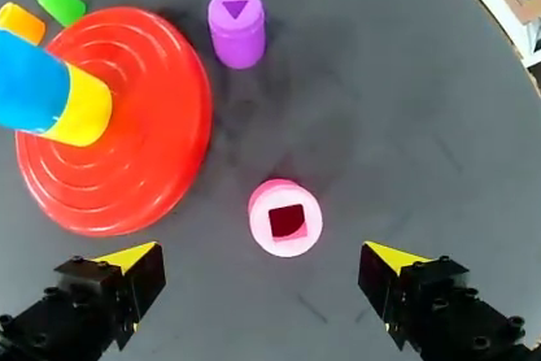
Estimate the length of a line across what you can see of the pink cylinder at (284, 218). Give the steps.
Actual span ≈ 3.4 cm
Edge pixels: (249, 218), (321, 218)
Apparent span = 321 − 249 = 72 px
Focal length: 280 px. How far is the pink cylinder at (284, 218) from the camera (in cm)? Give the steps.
Distance from the camera = focal length × actual span ÷ apparent span = 280 × 3.4 ÷ 72 = 13.2 cm
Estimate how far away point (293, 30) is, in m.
0.192
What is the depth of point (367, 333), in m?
0.173
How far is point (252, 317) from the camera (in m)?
0.172
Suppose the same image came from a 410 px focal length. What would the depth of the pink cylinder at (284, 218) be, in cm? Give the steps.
Distance from the camera = focal length × actual span ÷ apparent span = 410 × 3.4 ÷ 72 = 19.4 cm
